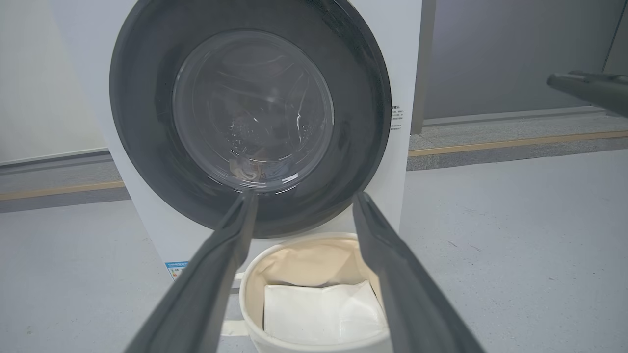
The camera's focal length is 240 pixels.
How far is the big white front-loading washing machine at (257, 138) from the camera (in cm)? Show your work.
Real span ≈ 58.9 cm
Edge pixels: (105, 138), (408, 138)
Apparent span = 408 − 105 = 303 px
Depth = focal length × real span / apparent span = 240 × 58.9 / 303 = 46.7 cm
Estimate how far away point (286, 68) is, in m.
0.42
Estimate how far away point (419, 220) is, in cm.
91.7
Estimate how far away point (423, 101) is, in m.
1.33
